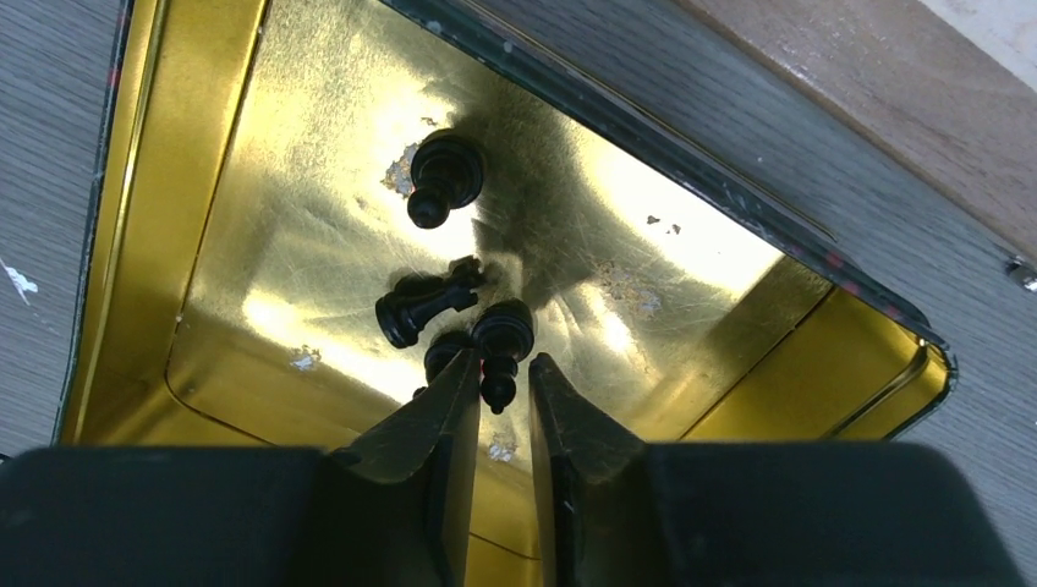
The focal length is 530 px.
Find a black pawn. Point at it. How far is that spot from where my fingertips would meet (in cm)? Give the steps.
Where the fingertips would meet: at (501, 364), depth ≈ 14.9 cm
Black pawn: at (501, 333), depth ≈ 15.8 cm
Ahead = object depth − fingertip depth = 15.8 − 14.9 = 0.9 cm
Right of the fingertips ≈ 0.0 cm
Down from the fingertips ≈ -0.8 cm
Total distance = √(ahead² + right² + down²) = √(0.9² + 0.0² + (-0.8)²) = 1.2 cm
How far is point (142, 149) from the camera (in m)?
0.106
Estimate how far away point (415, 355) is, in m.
0.177
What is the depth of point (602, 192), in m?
0.145
